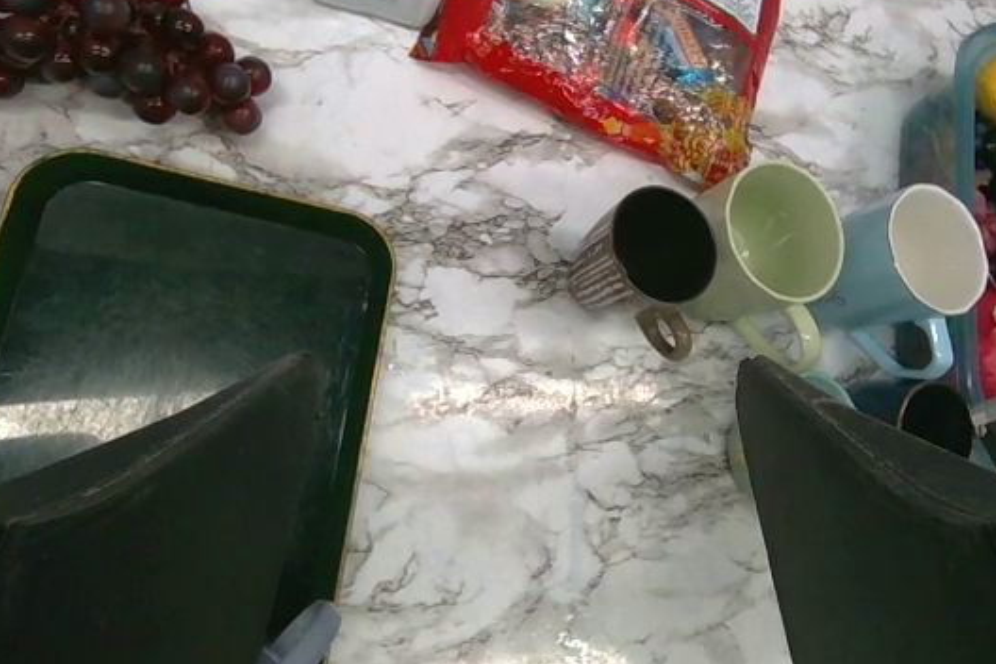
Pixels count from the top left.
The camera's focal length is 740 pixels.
**If the robot shifts sideways to the camera's left, does it go away from or toward the mug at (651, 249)?**
away from

**If the camera rolled a full turn around its lens axis, which side of the image would the mug be on, left or right?**
right

